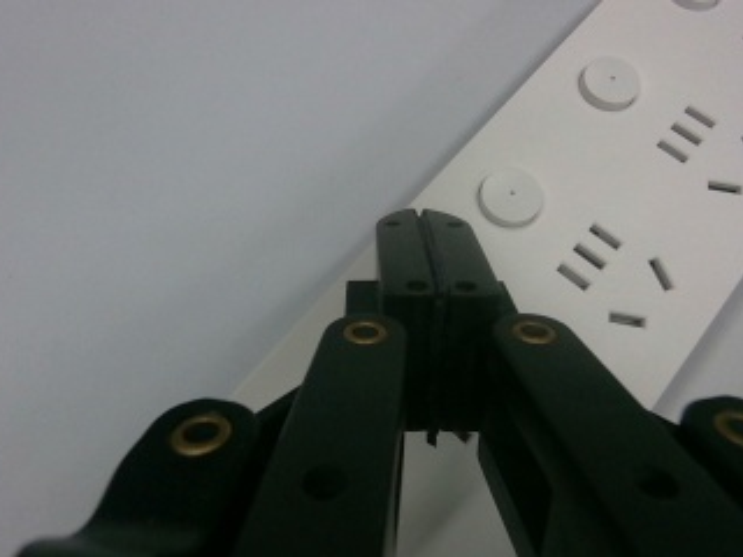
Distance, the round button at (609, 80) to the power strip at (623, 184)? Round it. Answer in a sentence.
The distance from the round button at (609, 80) to the power strip at (623, 184) is 3 cm.
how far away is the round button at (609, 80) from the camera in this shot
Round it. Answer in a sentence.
The round button at (609, 80) appears at a camera distance of 13 cm.
